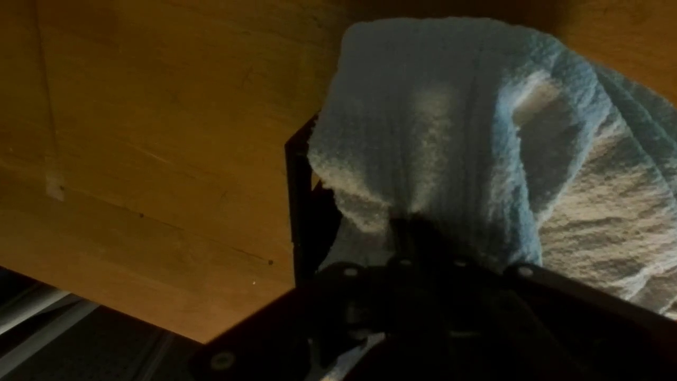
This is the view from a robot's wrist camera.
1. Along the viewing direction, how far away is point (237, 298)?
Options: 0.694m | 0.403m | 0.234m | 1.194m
0.403m
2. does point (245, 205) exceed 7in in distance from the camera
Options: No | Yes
Yes
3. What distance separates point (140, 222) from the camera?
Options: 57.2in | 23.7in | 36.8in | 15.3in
15.3in
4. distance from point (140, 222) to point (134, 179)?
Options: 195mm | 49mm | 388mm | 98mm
49mm
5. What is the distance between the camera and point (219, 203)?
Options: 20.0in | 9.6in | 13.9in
13.9in
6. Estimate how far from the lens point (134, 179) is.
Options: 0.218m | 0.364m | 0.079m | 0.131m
0.364m
